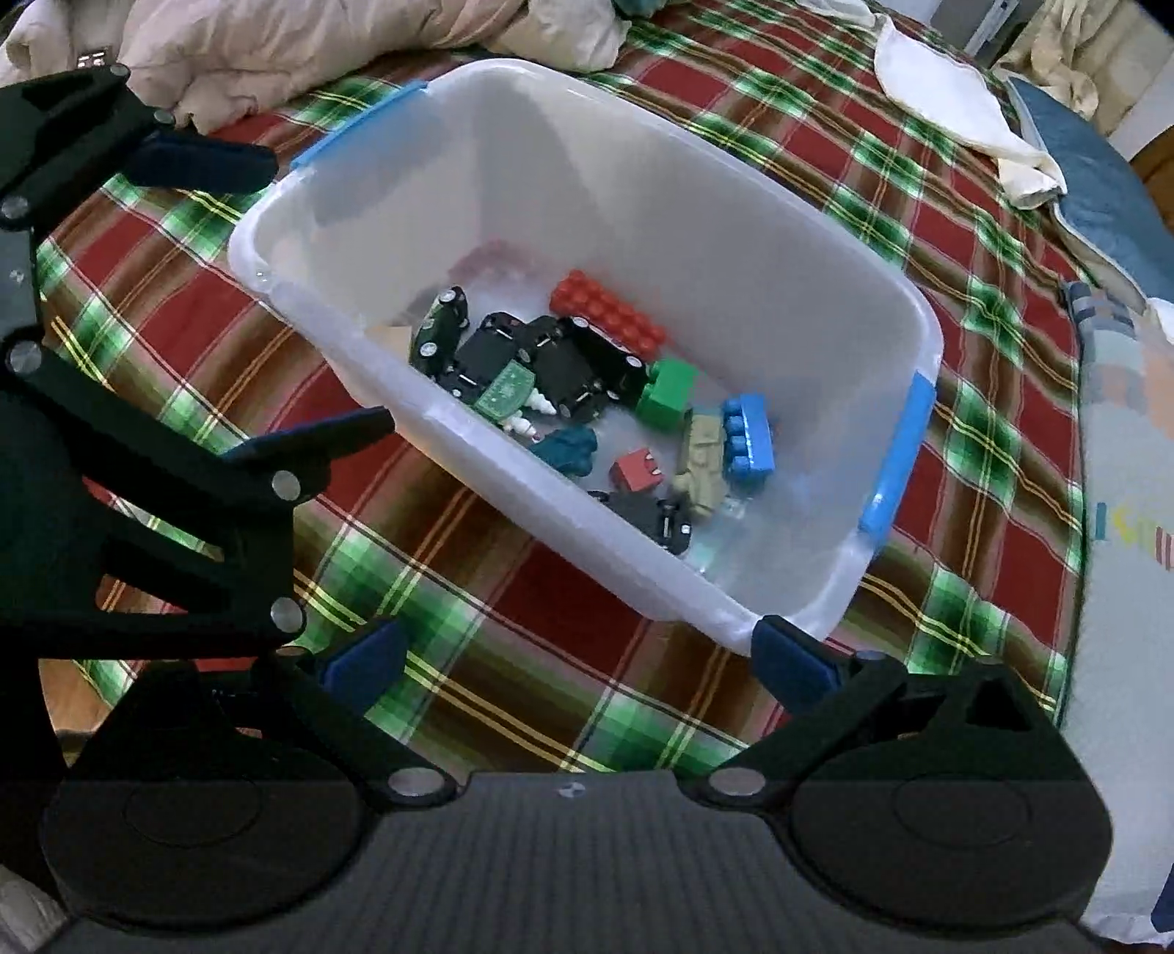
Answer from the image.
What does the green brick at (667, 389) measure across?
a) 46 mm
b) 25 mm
b)
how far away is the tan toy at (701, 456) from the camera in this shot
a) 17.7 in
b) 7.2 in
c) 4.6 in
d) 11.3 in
d)
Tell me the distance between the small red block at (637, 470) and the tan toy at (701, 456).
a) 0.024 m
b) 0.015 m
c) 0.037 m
c)
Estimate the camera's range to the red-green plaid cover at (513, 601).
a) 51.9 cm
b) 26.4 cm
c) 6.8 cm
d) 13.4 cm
b)
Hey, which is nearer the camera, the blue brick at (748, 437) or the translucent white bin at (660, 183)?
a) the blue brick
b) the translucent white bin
b)
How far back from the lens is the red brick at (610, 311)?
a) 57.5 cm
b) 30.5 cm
b)
